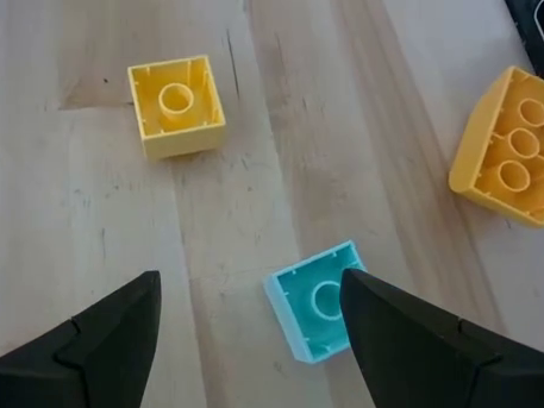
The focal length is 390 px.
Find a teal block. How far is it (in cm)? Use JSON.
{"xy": [313, 306], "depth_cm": 13.0}
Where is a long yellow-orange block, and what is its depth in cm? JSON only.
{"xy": [514, 145], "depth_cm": 15.7}
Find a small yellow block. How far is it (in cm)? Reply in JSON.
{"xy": [177, 107], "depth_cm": 15.0}
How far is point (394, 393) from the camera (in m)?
0.079
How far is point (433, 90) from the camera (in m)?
0.183
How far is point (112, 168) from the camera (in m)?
0.159
